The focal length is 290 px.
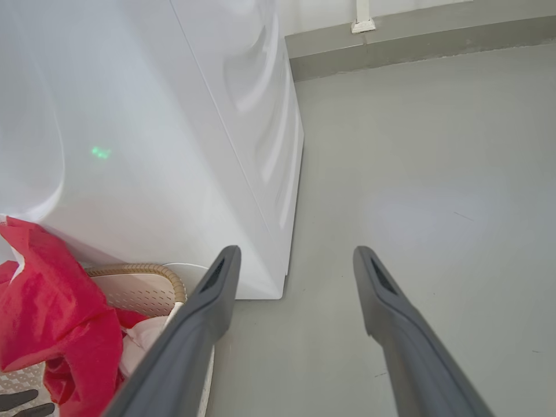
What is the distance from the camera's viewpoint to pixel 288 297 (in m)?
0.452

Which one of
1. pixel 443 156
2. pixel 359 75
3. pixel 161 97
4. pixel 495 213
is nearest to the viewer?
pixel 161 97

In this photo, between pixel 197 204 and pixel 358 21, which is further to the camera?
pixel 358 21

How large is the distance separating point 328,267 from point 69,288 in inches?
14.12

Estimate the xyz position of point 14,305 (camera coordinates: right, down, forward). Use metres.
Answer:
(-0.315, 0.116, 0.333)

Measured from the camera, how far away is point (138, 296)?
0.406m

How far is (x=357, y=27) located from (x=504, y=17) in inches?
16.74

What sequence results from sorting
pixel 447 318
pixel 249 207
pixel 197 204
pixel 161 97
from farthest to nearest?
pixel 447 318 → pixel 249 207 → pixel 197 204 → pixel 161 97

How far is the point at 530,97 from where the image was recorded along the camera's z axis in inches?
25.75

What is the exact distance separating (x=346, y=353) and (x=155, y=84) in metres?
0.375

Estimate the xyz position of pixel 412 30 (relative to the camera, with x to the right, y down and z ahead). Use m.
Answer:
(0.413, -0.547, 0.895)

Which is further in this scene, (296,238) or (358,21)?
(358,21)

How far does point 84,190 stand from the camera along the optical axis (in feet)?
0.930

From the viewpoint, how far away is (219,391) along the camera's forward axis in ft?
1.242

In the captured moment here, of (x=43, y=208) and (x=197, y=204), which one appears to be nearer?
(x=197, y=204)

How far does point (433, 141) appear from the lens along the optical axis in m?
0.627

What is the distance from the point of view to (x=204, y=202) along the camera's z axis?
276 millimetres

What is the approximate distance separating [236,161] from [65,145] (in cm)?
14.4

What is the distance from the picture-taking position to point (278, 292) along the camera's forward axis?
0.413m

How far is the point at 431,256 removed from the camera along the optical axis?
0.442 metres

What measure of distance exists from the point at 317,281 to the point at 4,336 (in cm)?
40.6

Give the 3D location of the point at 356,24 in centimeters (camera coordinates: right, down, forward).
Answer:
(26.2, -61.6, 98.7)

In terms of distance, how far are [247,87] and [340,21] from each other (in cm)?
93.2
